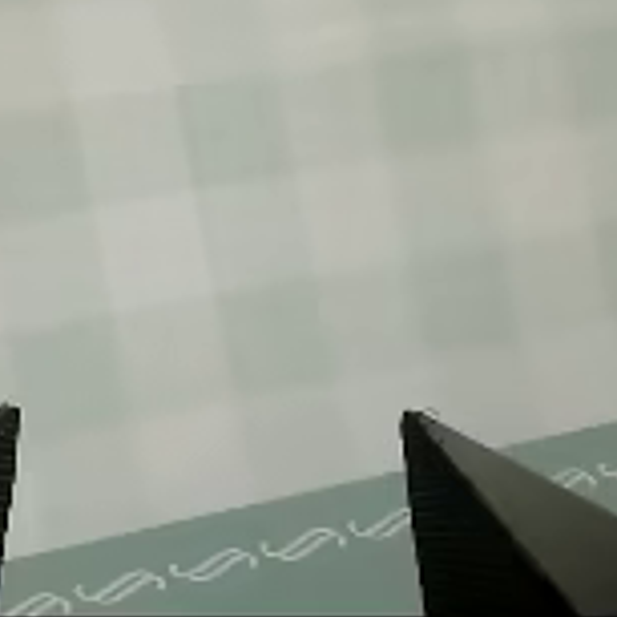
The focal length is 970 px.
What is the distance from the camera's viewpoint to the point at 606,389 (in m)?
0.398

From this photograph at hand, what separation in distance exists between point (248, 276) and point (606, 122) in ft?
0.523

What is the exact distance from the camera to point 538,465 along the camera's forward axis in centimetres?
39.1

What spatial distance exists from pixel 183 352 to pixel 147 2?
0.132 meters

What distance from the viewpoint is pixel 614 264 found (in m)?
0.400

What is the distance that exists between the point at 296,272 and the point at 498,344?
8.5 cm

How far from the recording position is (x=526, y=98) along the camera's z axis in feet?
1.286

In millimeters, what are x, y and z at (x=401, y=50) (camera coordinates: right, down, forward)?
(36, -100, 380)

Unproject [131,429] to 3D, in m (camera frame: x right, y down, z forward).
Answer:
(-0.065, 0.045, 0.353)

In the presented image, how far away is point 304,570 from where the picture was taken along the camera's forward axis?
36.7cm

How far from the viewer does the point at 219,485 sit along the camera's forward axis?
0.360m

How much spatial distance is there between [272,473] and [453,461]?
0.267m

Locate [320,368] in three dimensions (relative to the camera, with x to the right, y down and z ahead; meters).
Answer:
(0.004, 0.023, 0.370)

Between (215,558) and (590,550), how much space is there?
289 millimetres

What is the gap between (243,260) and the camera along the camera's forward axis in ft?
1.192

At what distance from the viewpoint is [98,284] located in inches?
13.79

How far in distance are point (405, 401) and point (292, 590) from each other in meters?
0.083

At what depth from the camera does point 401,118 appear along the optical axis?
0.379 metres
